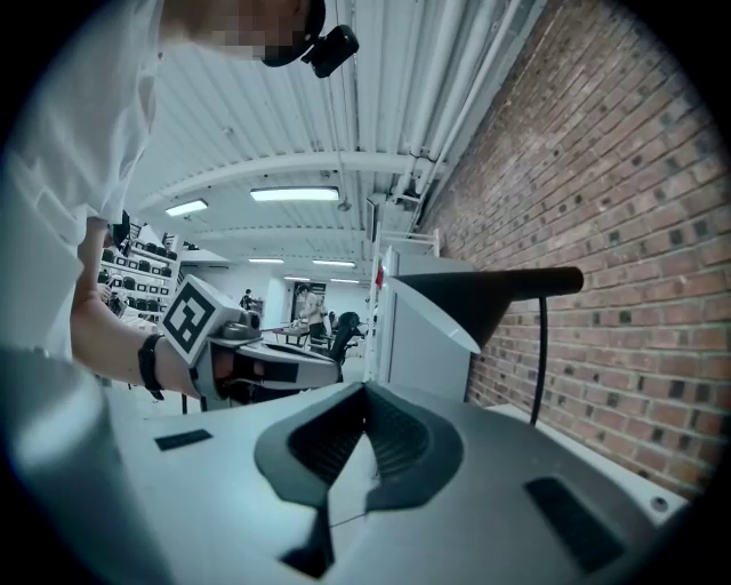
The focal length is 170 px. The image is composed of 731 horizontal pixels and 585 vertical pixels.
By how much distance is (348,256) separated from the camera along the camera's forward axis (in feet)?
12.56

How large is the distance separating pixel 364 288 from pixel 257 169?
3.12 meters

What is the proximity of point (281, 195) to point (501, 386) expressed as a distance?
2.73 metres

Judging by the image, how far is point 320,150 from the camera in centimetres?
162.5

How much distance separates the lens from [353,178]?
6.843ft

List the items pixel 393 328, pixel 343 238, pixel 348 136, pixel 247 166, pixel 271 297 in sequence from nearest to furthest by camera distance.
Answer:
pixel 393 328 → pixel 348 136 → pixel 247 166 → pixel 343 238 → pixel 271 297

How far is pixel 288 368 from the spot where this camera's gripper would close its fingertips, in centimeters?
7.5

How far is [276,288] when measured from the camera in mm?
4058

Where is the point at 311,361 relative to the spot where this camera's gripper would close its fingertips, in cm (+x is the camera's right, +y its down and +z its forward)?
(-4.6, 1.2, 4.6)

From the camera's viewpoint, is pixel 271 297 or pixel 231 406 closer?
pixel 231 406

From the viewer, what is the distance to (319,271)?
13.010 feet

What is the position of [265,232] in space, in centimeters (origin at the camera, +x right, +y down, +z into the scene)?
(-228.0, -135.5, 342.4)

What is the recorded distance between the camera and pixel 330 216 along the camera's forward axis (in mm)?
3050

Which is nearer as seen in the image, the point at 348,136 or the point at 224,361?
the point at 224,361

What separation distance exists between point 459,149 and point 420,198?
70.7cm

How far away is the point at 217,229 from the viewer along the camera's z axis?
3359 mm

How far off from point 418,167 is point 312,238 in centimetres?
268.3

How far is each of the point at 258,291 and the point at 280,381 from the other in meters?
4.71

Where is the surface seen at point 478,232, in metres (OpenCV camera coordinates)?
(0.765, -0.416, 1.031)

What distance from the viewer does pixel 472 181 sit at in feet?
3.49

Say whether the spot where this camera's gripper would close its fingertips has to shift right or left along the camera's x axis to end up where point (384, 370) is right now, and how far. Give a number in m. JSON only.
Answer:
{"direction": "right", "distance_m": 0.102}

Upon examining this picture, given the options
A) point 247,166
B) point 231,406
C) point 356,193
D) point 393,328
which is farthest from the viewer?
point 356,193

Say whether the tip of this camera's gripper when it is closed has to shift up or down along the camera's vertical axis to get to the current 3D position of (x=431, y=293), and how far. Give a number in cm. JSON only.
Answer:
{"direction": "up", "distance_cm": 5.3}

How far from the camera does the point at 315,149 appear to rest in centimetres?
160.5

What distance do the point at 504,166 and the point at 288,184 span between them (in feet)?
8.55

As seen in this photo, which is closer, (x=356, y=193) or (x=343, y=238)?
(x=356, y=193)

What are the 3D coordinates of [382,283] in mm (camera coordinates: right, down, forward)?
(101, -59, 1148)
